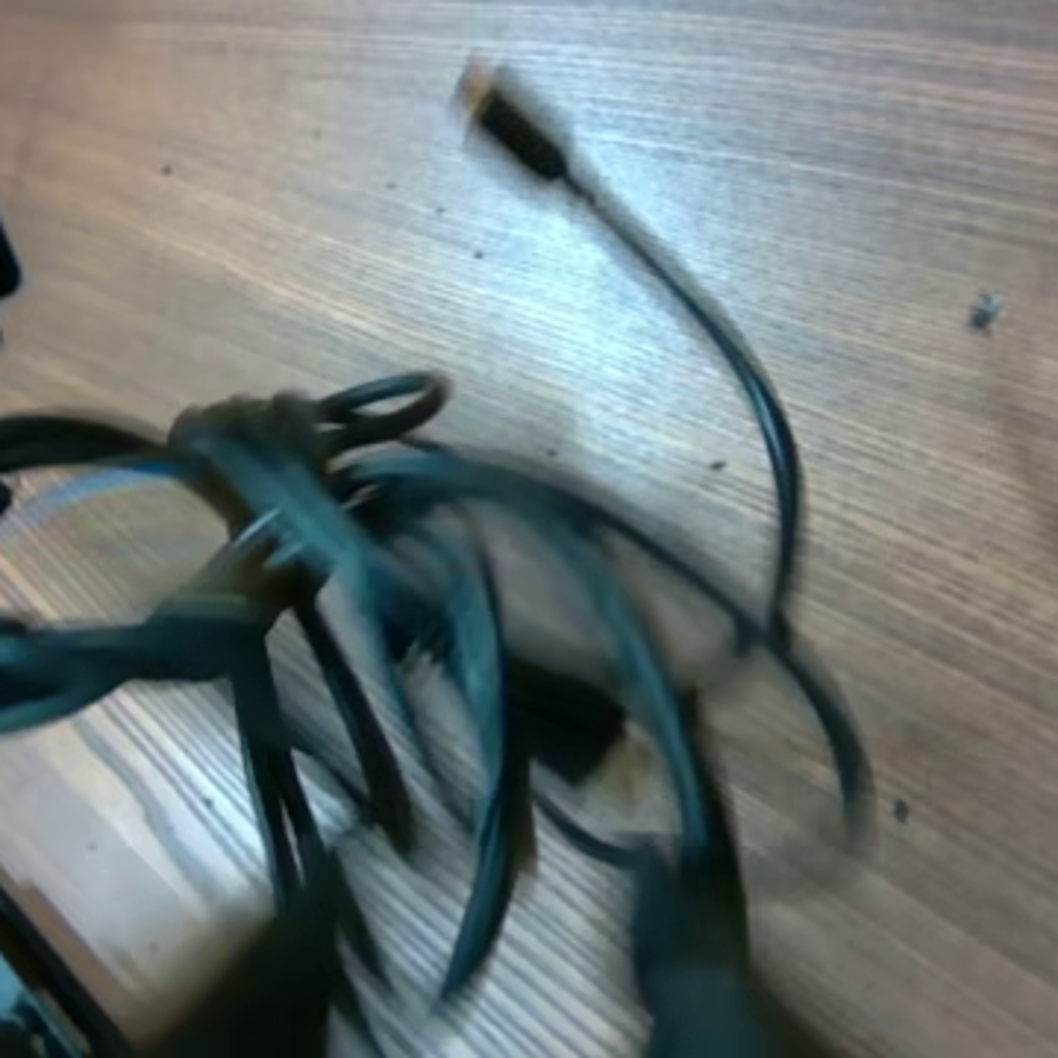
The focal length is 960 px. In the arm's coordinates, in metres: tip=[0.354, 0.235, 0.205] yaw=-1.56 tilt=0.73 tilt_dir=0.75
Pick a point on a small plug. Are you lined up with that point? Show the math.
Small plug: at (504, 113)
Going straight down, the gripper lands at: (881, 705)
Error right in the image ≈ -0.130 m
Error up in the image ≈ 0.215 m
Image right, in the arm's axes = (cos(yaw), sin(yaw)) = (cos(-1.56), sin(-1.56)) = (0.011, -1.000)
Image up, in the arm's axes = (-sin(yaw), cos(yaw)) = (1.000, 0.011)
Move = error right × image right + error up × image up = -0.130 × (0.011, -1.000) + 0.215 × (1.000, 0.011) = (0.214, 0.132) m
New position = tip + move = (0.354, 0.235) + (0.214, 0.132) = (0.568, 0.367) m
Length of the move = √(0.214² + 0.132²) = 0.251 m
Lined up (within 0.02 m)? 0.251 ≥ 0.02, so no
